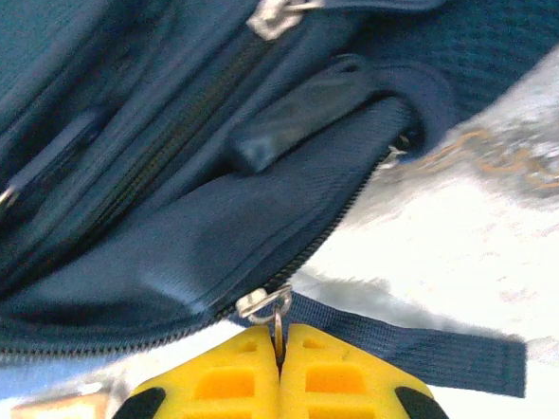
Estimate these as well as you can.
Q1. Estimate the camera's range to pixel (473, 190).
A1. ~17.1 centimeters

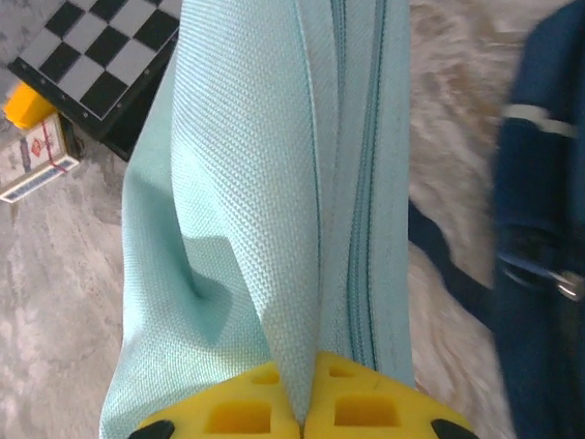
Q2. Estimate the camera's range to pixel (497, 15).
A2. ~33.6 centimeters

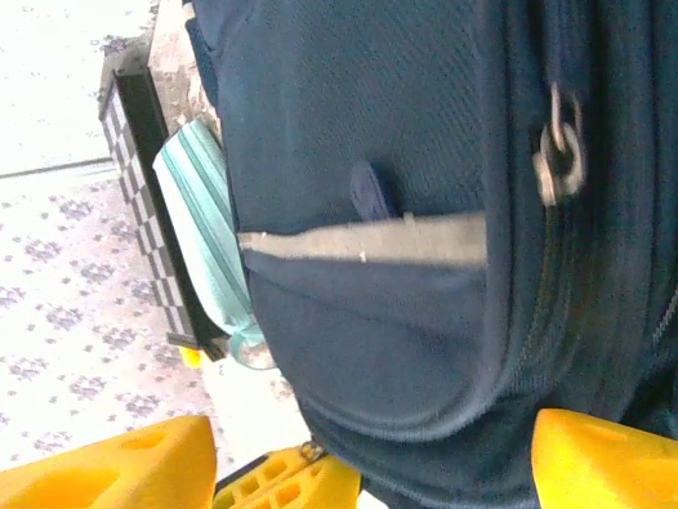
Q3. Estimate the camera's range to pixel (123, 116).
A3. ~63.2 centimeters

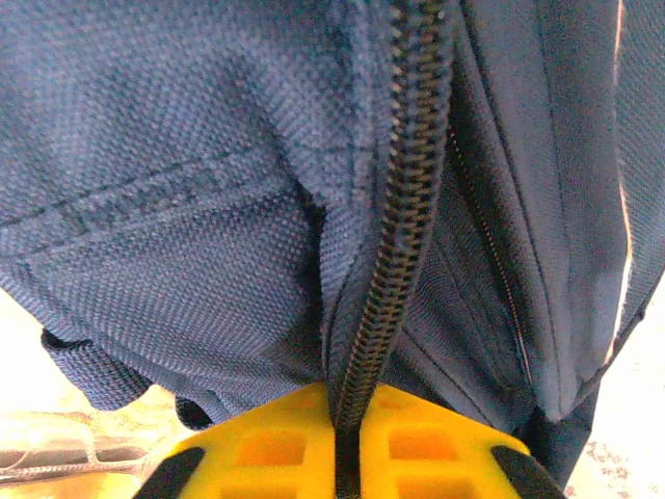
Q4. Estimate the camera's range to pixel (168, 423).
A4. ~14.6 centimeters

